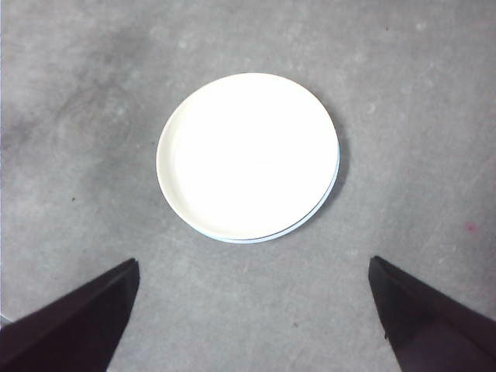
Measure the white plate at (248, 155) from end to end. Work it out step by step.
Physical size ≈ 21.3 cm
Opposite edges: (156, 158), (339, 158)
Size in the image = 339 − 156 = 183 px
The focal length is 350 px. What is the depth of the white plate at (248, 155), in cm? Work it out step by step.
Distance from the camera = focal length × physical size / size in the image = 350 × 21.3 / 183 = 40.7 cm
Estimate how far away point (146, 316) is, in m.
0.369
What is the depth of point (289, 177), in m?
0.396
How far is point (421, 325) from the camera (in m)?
0.090
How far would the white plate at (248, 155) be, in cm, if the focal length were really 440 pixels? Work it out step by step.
Distance from the camera = focal length × physical size / size in the image = 440 × 21.3 / 183 = 51.2 cm
